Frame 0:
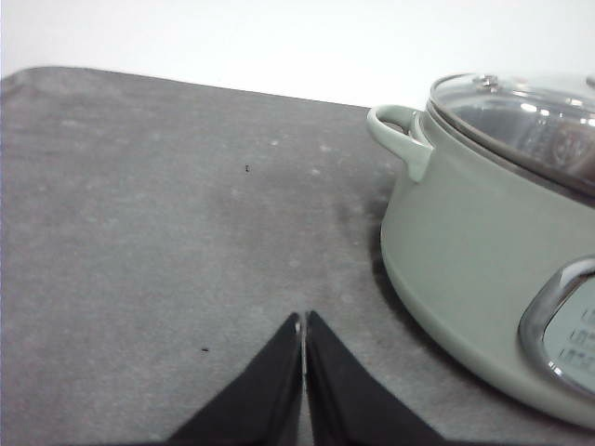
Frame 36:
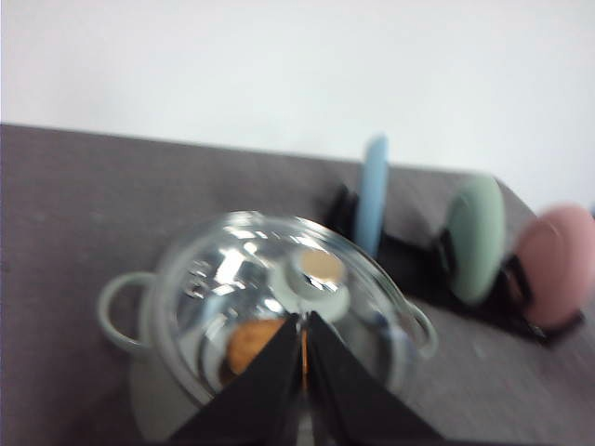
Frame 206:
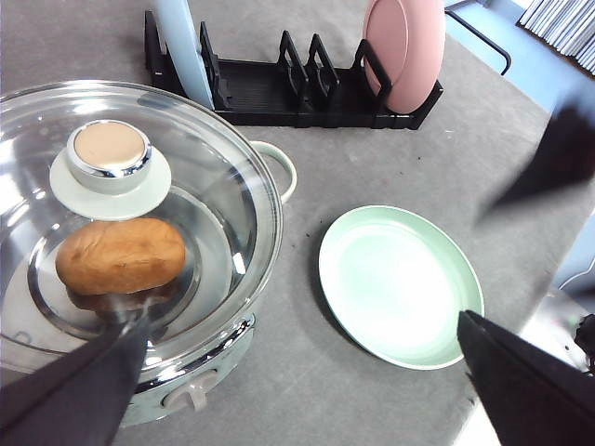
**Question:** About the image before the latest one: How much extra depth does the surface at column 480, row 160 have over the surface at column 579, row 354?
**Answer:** The surface at column 480, row 160 is 40.0 cm farther back.

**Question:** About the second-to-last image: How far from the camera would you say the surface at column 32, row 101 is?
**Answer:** Close to 63.0 cm.

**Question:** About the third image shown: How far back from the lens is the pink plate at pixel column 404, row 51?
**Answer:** Roughly 55.7 cm.

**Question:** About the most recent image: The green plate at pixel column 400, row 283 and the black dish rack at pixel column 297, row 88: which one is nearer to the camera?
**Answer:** It looks like the green plate is nearer.

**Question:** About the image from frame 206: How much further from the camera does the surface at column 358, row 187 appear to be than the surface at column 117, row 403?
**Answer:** It's 48.0 cm deeper.

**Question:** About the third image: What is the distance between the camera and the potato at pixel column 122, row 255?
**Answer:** Looks like 32.1 cm.

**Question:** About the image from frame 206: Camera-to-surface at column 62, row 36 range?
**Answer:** 57.7 cm, roughly.

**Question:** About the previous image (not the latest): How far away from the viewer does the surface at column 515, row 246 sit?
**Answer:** The surface at column 515, row 246 sits about 73.5 cm away.

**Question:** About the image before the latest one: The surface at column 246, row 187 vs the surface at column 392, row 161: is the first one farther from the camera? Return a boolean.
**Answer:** false

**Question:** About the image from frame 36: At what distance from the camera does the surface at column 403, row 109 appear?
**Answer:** Somewhere near 89.9 cm.

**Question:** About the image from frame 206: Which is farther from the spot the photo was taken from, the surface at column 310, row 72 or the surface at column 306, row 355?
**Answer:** That's the surface at column 310, row 72.

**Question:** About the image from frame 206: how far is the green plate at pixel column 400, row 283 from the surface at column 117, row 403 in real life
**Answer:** 43.5 cm

